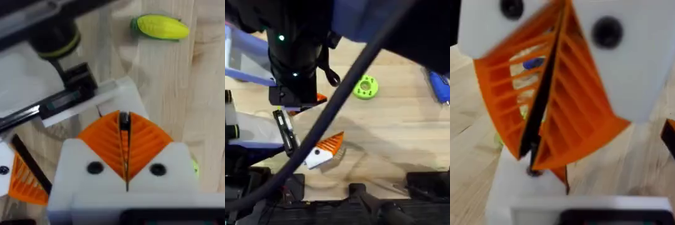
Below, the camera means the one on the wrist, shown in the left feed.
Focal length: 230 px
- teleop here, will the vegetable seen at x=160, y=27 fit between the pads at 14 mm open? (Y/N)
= N.
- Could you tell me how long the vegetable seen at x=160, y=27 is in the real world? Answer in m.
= 0.088
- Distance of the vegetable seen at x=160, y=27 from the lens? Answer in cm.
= 33.1
